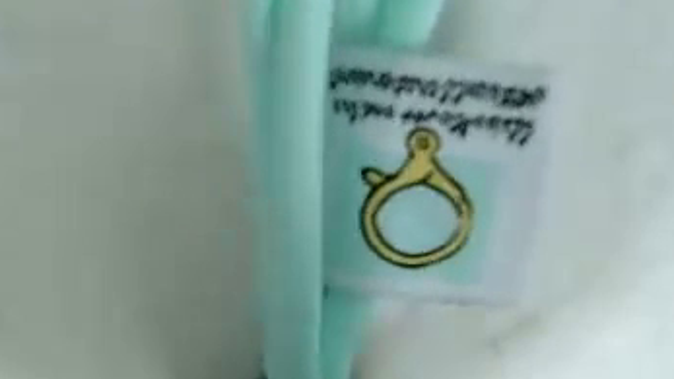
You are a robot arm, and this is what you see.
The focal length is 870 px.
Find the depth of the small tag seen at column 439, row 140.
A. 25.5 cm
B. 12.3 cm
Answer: B
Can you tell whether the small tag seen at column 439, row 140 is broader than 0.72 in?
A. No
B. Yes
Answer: B
